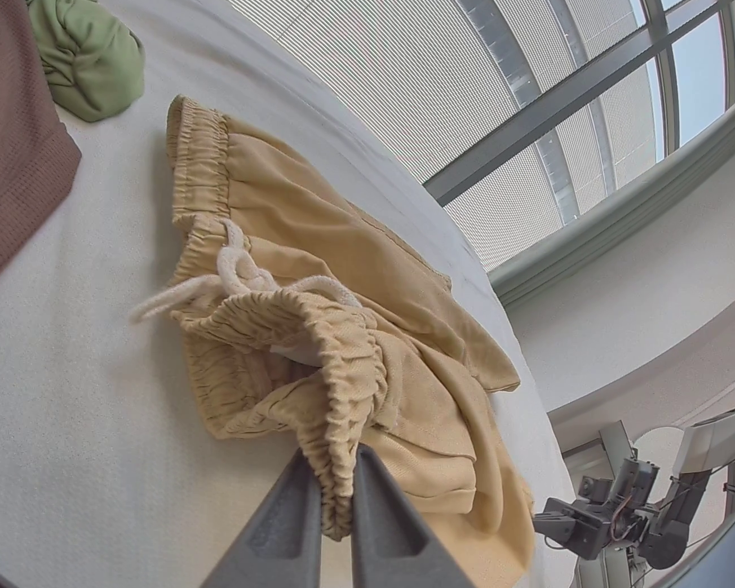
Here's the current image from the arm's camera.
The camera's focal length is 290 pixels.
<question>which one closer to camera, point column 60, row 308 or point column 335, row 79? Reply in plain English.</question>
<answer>Point column 60, row 308 is closer.</answer>
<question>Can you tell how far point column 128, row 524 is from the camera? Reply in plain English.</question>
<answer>The camera is 6.2 cm from point column 128, row 524.</answer>
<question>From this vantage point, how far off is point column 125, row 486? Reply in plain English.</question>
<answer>It's roughly 6.9 cm from the lens.</answer>
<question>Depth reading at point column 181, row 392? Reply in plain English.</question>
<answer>The depth is 10.5 cm.</answer>
